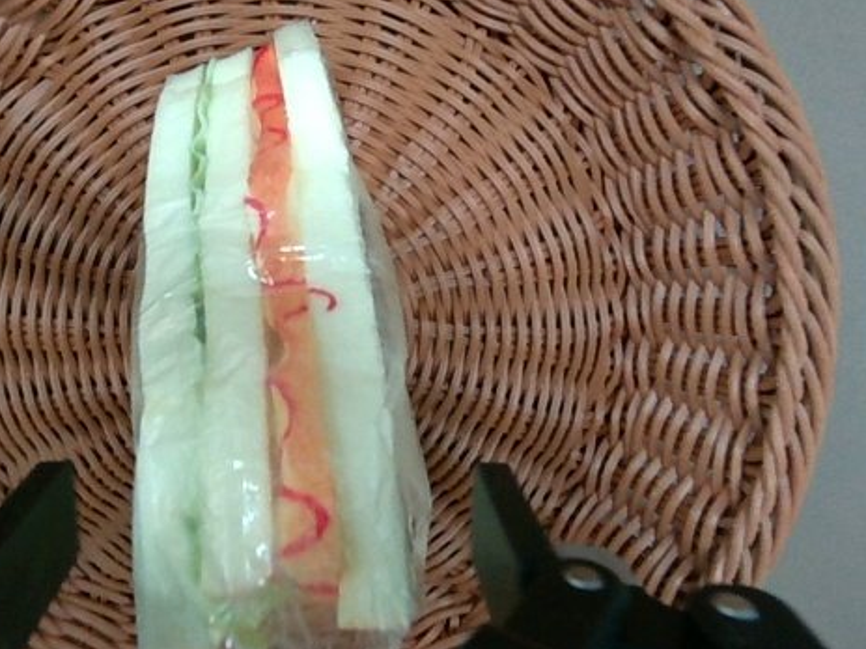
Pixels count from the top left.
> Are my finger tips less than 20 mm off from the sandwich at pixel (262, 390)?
no
